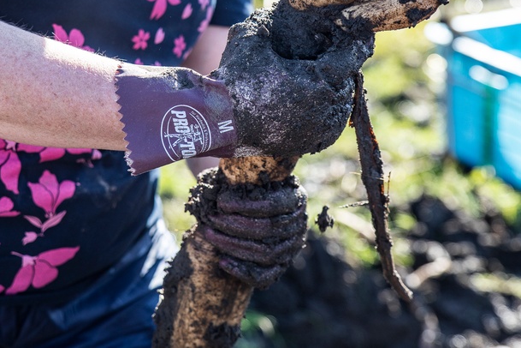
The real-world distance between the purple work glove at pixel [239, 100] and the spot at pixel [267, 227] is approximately 7 in.
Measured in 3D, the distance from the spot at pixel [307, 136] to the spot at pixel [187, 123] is 4 in.
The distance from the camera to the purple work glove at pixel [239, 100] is 37 in.
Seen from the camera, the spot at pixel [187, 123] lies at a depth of 36 in.
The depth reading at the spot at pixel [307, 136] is 38 in.
